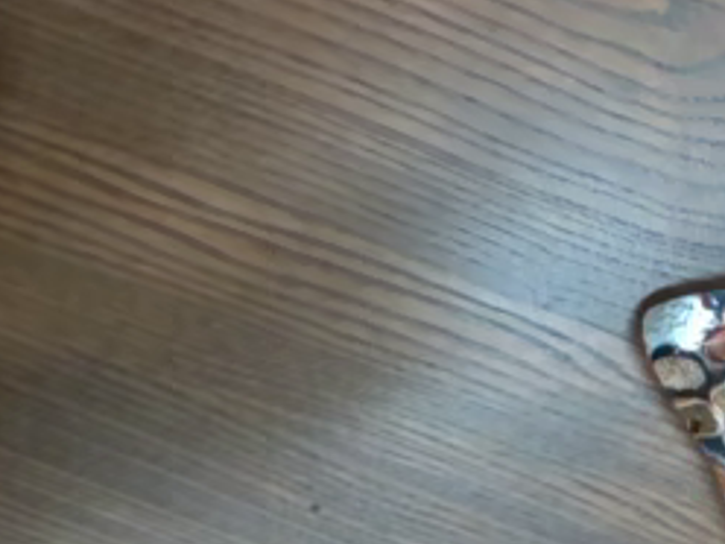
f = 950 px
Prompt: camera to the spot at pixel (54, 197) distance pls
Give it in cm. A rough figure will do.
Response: The range from the camera to the spot at pixel (54, 197) is 34 centimeters.

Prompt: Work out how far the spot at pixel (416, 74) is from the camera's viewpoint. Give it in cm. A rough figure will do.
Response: The z-distance from the camera to the spot at pixel (416, 74) is 34 centimeters.

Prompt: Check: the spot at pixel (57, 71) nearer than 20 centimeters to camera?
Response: no

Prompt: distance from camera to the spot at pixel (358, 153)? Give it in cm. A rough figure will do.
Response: From the lens, the spot at pixel (358, 153) is about 34 centimeters away.

